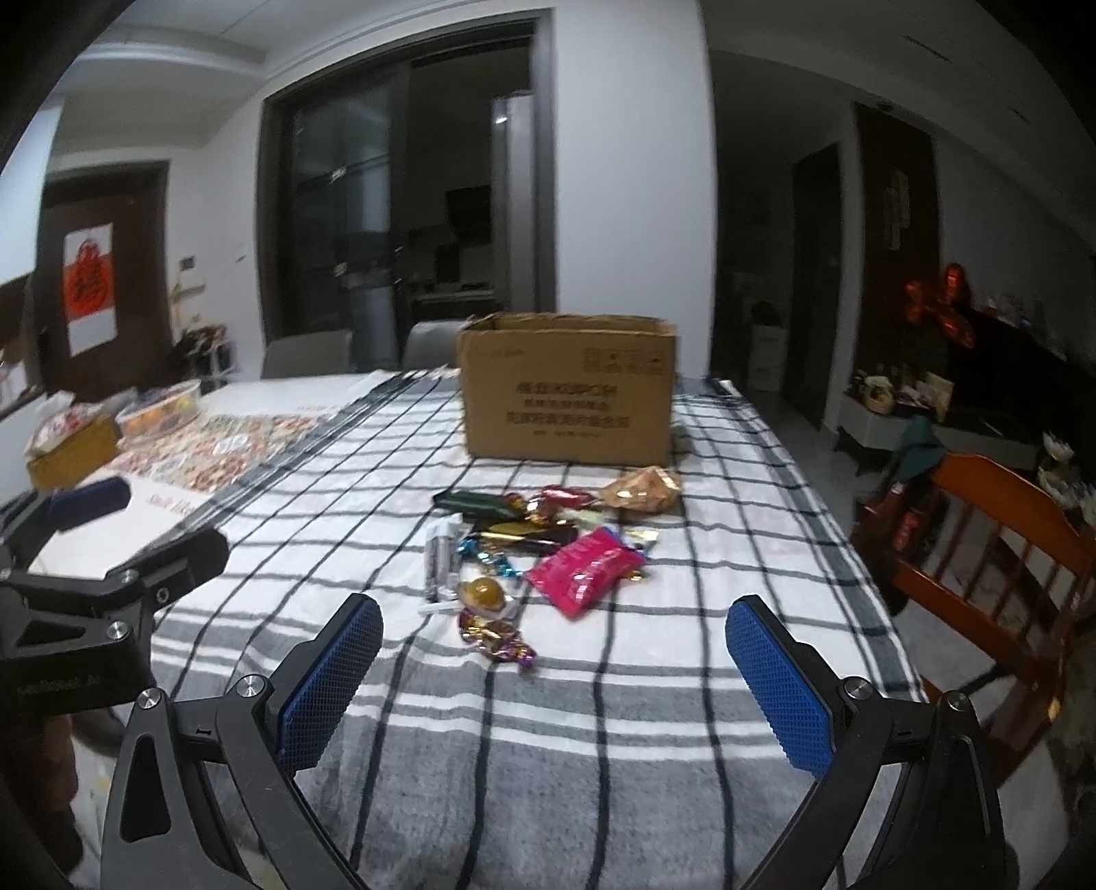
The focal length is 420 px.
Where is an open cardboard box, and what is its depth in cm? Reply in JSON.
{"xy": [569, 387], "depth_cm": 43.1}
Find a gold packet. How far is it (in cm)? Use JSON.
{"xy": [641, 490], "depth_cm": 36.5}
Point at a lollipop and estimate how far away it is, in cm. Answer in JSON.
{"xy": [483, 594], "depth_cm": 27.1}
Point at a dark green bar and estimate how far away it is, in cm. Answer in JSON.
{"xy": [477, 504], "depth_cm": 36.4}
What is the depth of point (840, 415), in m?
2.164
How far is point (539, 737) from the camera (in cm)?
18.7
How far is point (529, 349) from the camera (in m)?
0.417
